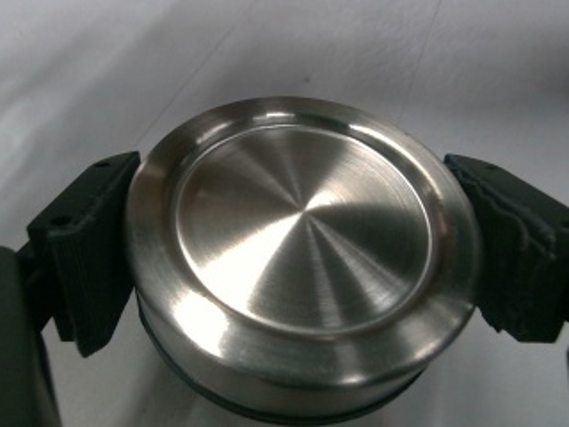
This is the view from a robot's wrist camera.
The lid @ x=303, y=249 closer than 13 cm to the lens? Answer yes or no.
yes
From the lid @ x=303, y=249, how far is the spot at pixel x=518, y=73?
around 18.6 cm
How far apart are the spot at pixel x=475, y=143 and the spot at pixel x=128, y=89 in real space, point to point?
around 15.4 cm
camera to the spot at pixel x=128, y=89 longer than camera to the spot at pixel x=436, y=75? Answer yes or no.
no
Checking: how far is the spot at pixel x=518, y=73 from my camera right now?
around 20.2 cm
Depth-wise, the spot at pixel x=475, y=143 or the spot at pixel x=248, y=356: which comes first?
the spot at pixel x=248, y=356
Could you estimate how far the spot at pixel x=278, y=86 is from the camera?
around 17.8 cm
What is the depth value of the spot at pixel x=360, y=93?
around 18.1 cm
